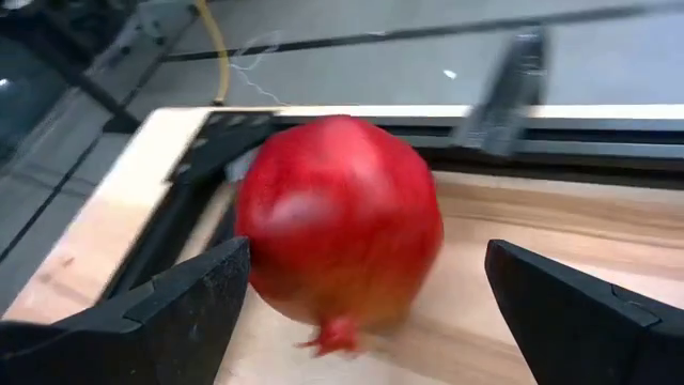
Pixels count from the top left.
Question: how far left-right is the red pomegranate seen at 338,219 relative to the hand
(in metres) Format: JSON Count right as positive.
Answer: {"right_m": -0.012}

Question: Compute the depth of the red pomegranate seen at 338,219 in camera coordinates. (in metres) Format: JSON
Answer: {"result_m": 0.098}

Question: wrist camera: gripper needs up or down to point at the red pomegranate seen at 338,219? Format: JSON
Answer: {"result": "up"}

